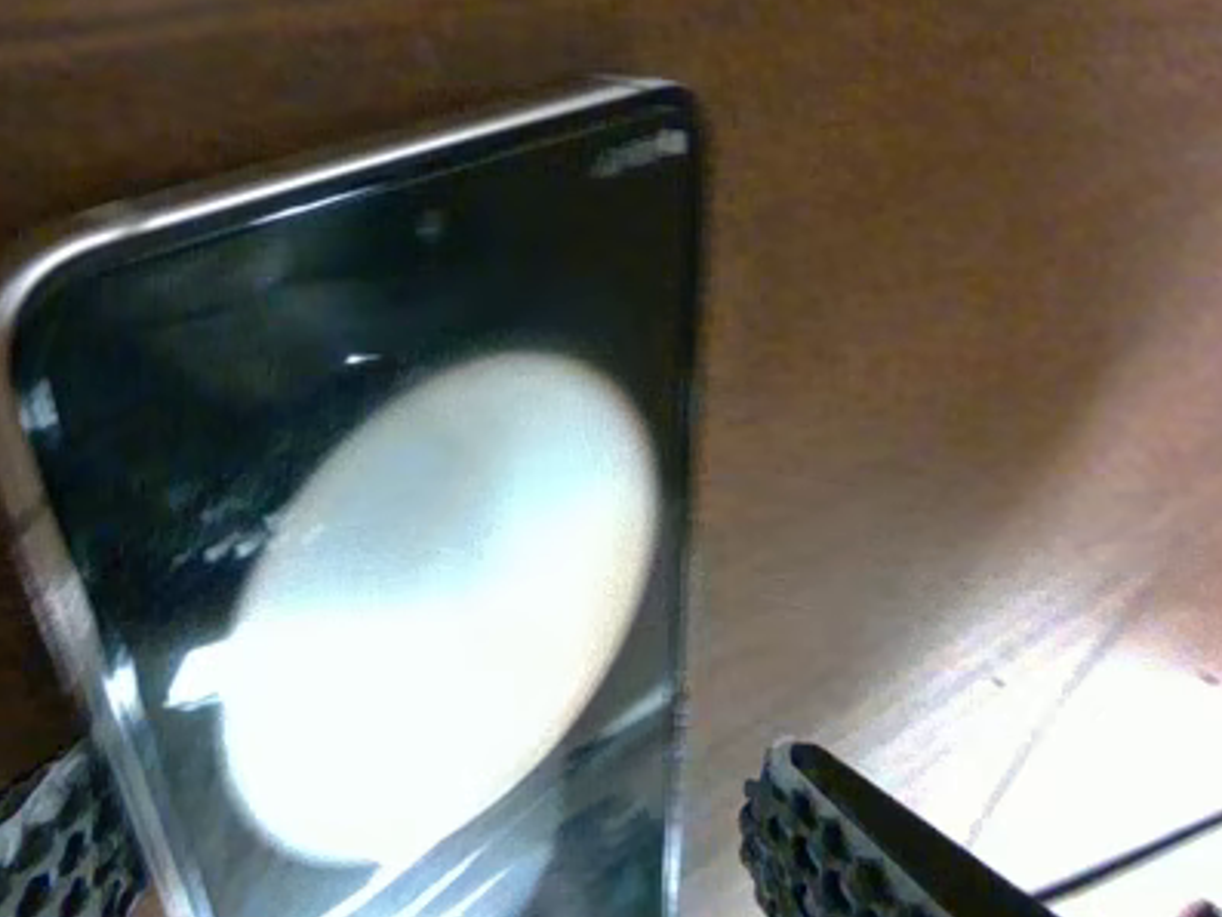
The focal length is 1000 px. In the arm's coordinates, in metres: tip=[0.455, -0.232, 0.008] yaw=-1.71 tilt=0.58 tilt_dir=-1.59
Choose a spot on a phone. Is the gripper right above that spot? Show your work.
Phone: at (337, 358)
Spot straight below the gripper: (400, 730)
Error right in the picture: about -0.006 m
Error up in the picture: about 0.042 m
Picture right, in the arm's axes = (cos(yaw), sin(yaw)) = (cos(-1.71), sin(-1.71)) = (-0.139, -0.990)
Picture up, in the arm's axes = (-sin(yaw), cos(yaw)) = (0.990, -0.139)
Move = error right * picture right + error up * picture up = -0.006 * (-0.139, -0.990) + 0.042 * (0.990, -0.139) = (0.042, 0.000) m
New position = tip + move = (0.455, -0.232) + (0.042, 0.000) = (0.497, -0.232) m
Distance to move = sqrt(0.042^2 + 0.000^2) = 0.042 m
Lined up (within 0.02 m)? 0.042 >= 0.02, so no
